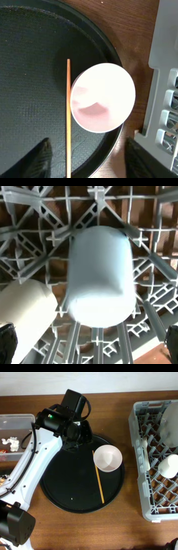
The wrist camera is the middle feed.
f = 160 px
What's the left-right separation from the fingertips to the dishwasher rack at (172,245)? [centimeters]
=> right: 11.1 centimeters
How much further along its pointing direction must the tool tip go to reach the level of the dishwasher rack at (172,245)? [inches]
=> around 5.8 inches
